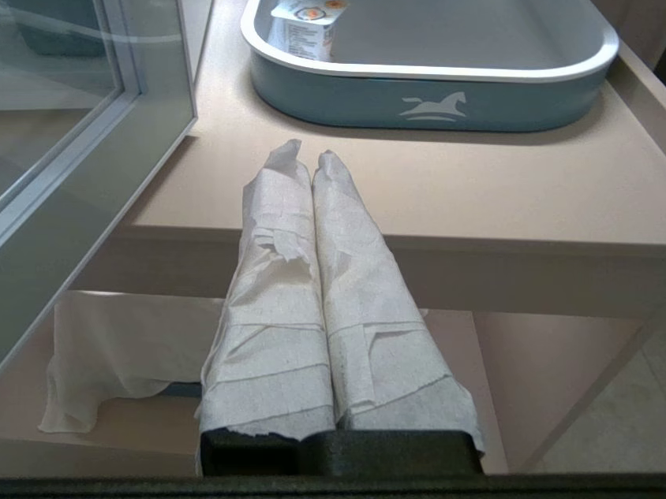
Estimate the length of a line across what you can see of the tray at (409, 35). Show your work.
Physical size ≈ 34.7 cm
Edges: (242, 33), (617, 38)
Size in the image = sqrt((617 - 242)^2 + (38 - 33)^2) = 375 px
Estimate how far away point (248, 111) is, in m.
0.499
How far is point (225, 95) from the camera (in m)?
0.520
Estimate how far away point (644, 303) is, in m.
0.425
